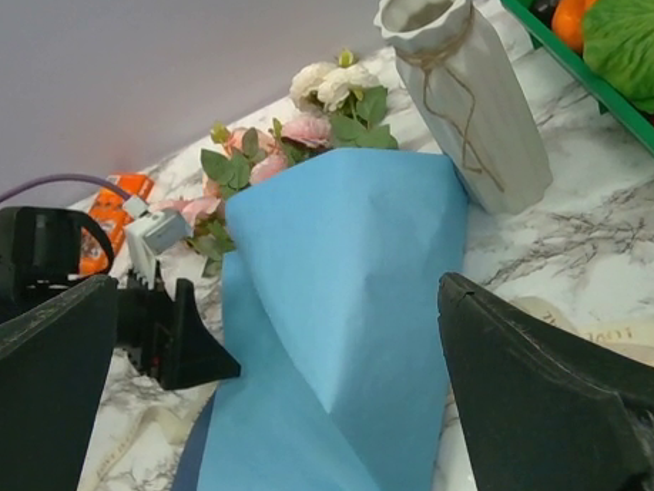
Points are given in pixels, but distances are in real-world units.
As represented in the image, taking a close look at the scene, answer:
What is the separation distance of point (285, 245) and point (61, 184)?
64.2cm

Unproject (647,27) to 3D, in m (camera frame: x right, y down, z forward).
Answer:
(0.259, -0.177, 0.453)

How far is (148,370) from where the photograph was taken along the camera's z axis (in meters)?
0.508

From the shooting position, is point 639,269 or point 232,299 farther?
point 232,299

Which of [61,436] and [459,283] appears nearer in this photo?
[61,436]

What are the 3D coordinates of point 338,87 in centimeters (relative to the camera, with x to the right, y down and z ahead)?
(1.4, -19.6, 68.6)

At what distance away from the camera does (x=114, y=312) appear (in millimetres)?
146

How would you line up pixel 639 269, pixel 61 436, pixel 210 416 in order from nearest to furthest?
pixel 61 436 < pixel 639 269 < pixel 210 416

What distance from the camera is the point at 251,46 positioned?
757mm

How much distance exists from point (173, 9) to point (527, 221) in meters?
0.507

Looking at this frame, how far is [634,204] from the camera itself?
0.496 metres

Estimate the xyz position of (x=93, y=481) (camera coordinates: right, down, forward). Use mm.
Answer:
(-276, 279, 656)

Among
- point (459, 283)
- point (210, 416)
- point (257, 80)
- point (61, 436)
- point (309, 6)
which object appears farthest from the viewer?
point (257, 80)

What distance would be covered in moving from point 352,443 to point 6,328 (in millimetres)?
348

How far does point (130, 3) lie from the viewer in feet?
2.245

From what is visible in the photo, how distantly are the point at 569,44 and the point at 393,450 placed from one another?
0.410m

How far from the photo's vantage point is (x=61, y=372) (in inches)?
4.43

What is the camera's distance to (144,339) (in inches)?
19.84

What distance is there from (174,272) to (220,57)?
0.308 m

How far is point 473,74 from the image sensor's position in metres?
0.403

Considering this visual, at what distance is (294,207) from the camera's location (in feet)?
1.672

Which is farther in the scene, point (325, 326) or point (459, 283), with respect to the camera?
point (325, 326)

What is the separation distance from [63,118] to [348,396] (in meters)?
0.668
